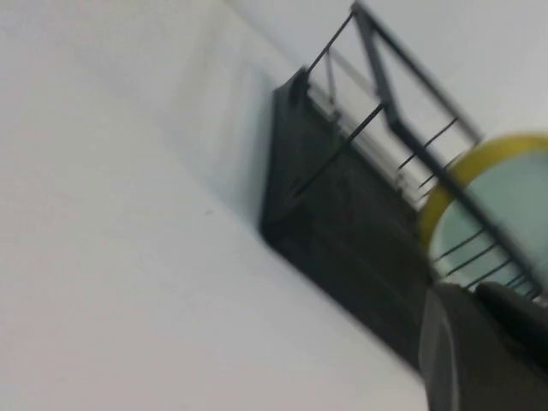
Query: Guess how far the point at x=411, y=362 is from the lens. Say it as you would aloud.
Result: Forty-four centimetres.
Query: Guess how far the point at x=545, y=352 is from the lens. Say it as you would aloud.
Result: Nine centimetres.
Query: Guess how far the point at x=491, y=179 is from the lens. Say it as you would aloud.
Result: Fifty-six centimetres.
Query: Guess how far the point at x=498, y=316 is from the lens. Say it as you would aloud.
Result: Ten centimetres.
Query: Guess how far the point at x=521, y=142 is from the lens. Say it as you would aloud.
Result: Fifty-four centimetres.
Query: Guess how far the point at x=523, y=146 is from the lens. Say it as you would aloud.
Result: Fifty-four centimetres.
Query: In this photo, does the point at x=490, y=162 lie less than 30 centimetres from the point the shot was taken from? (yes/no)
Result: No.
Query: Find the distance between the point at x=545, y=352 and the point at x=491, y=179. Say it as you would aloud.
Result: Fifty-one centimetres.
